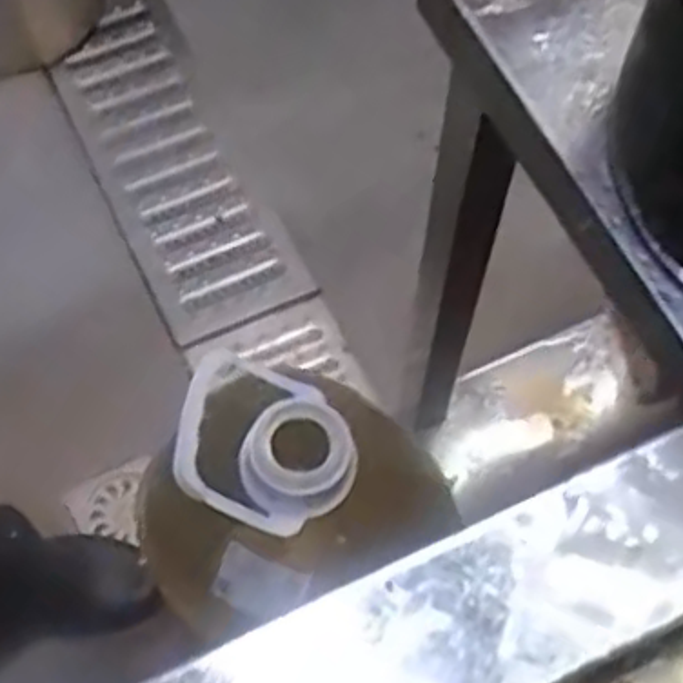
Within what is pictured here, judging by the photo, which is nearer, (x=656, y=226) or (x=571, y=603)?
(x=571, y=603)

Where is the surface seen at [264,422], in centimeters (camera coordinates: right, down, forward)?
(-5.5, 5.8, 75.6)

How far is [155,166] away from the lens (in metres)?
1.445

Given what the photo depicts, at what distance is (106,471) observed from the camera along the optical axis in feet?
4.152

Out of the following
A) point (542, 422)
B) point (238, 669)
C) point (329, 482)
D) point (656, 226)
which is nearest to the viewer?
point (238, 669)

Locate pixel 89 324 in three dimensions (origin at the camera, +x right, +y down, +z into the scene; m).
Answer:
(-0.321, -0.022, 1.351)

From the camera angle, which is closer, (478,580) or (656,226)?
(478,580)

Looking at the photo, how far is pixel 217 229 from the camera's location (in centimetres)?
143.4

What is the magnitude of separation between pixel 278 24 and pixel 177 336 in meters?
0.648

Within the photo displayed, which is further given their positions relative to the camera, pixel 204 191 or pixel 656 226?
pixel 204 191

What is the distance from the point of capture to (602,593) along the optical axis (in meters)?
0.420

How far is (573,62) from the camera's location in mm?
561

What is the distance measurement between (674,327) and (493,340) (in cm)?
82.5

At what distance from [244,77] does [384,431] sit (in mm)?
1079

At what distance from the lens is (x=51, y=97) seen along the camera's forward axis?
145.8 centimetres

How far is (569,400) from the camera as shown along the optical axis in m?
1.173

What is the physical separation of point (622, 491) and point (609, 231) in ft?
0.472

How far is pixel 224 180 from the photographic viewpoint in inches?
56.87

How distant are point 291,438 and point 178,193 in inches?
29.28

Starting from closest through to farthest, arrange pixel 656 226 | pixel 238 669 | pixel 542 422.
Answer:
pixel 238 669
pixel 656 226
pixel 542 422

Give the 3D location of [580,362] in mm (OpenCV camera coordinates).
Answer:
(269, 24, 1192)

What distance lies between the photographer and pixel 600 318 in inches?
47.55

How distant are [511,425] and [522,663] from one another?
30.35 inches
